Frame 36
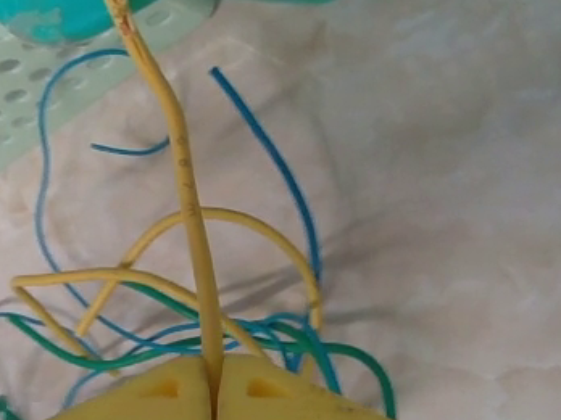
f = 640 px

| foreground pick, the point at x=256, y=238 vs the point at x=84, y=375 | the point at x=256, y=238 |
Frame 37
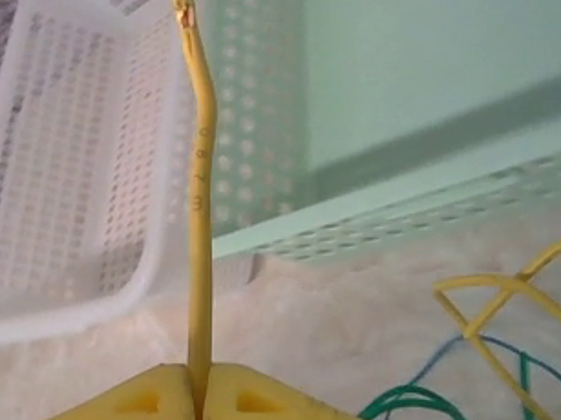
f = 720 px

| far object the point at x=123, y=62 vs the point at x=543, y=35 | the point at x=123, y=62 |
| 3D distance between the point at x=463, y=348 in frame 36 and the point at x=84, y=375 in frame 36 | 14.4 centimetres |
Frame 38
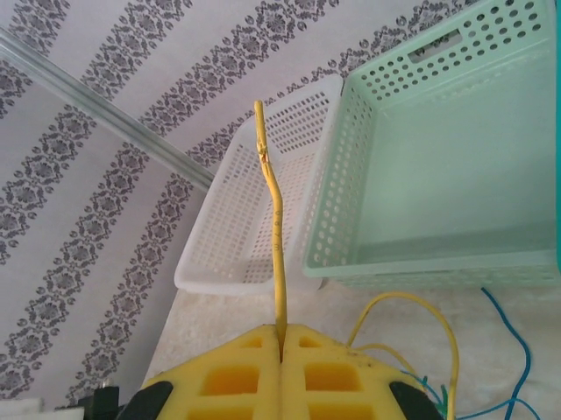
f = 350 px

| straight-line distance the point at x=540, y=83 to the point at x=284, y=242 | 38.5 centimetres |
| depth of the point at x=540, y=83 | 38.2 centimetres |
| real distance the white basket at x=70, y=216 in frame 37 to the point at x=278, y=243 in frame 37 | 27.4 centimetres |
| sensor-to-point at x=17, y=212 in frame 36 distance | 27.3 centimetres |
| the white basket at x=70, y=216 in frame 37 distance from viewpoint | 58.5 centimetres |
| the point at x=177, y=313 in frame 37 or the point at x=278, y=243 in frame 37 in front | the point at x=278, y=243 in frame 37 |
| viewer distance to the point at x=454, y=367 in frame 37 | 34.4 centimetres |
